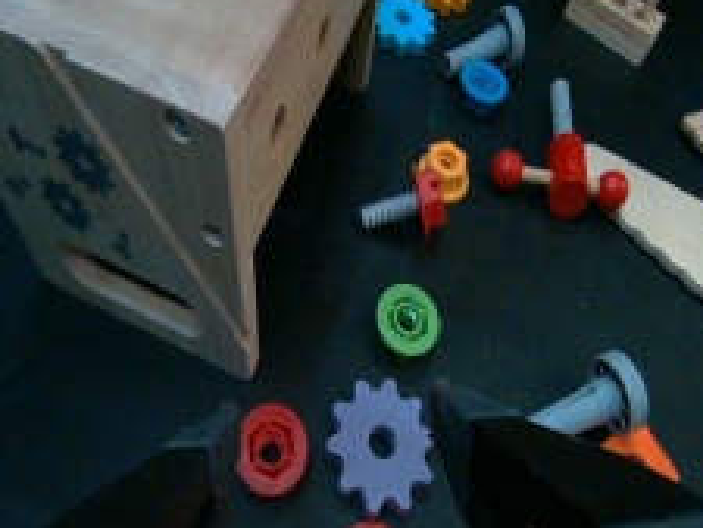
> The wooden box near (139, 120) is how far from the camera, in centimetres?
14.7
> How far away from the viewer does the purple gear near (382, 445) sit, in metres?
0.227
